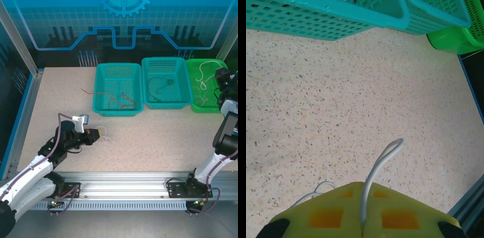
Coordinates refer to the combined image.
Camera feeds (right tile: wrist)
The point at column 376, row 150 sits 13 inches from the camera.
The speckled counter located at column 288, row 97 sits 10 inches from the camera.
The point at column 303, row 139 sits 10 inches from the camera.
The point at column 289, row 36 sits 11 inches from the camera.
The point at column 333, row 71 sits 12 inches from the camera.
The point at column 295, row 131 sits 10 inches from the camera.
